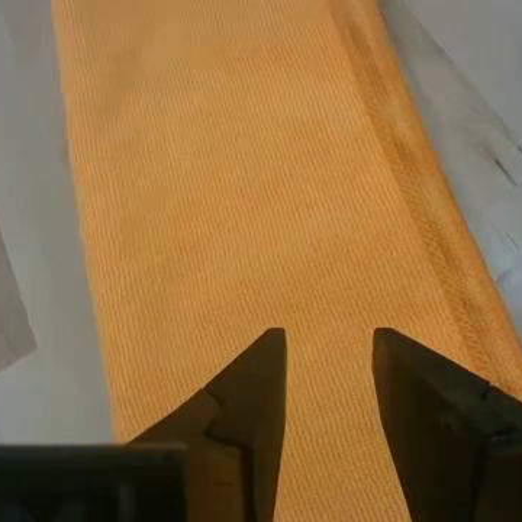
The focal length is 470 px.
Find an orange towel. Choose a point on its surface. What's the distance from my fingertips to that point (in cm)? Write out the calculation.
Where the fingertips would meet: pixel (330, 343), depth ≈ 10.9 cm
Orange towel: pixel (271, 218), depth ≈ 19.5 cm
Ahead = object depth − fingertip depth = 19.5 − 10.9 = 8.6 cm
Right of the fingertips ≈ -1.6 cm
Down from the fingertips ≈ -3.7 cm
Total distance = √(ahead² + right² + down²) = √(8.6² + (-1.6)² + (-3.7)²) = 9.5 cm
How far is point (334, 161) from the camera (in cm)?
19.2
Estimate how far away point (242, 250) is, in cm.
19.5
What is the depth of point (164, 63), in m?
0.227
